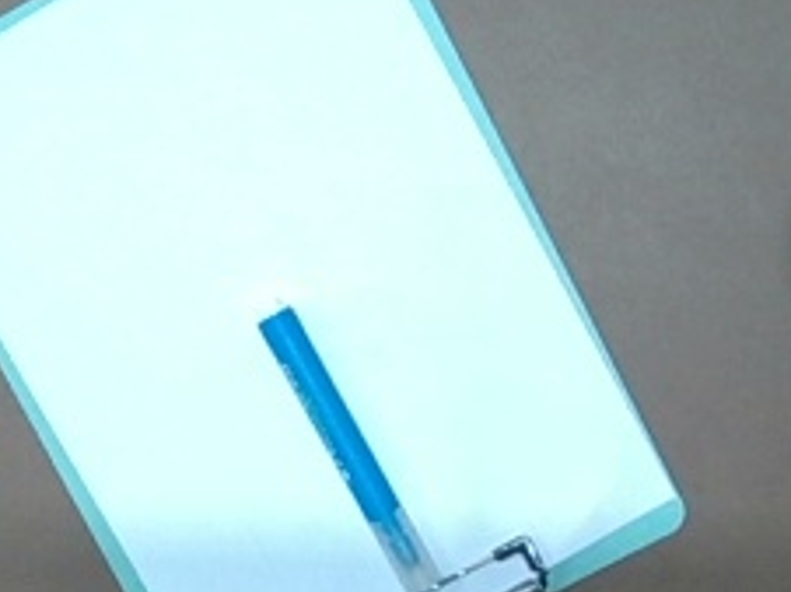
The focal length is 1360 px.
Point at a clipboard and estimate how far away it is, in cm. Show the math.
Position in the image: (229, 134)
Edges: (37, 423), (515, 175)
Apparent span = sqrt((515 - 37)**2 + (423 - 175)**2) = 539 px
Actual span ~ 22.0 cm
Depth = focal length * actual span / apparent span = 1360 * 22.0 / 539 = 55.5 cm
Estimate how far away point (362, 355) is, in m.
0.553
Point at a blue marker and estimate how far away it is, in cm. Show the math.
Position in the image: (288, 345)
Edges: (273, 314), (427, 589)
Apparent span = sqrt((427 - 273)**2 + (589 - 314)**2) = 315 px
Actual span ~ 12.9 cm
Depth = focal length * actual span / apparent span = 1360 * 12.9 / 315 = 55.7 cm
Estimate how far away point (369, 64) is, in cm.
53.7
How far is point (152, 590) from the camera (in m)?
0.569
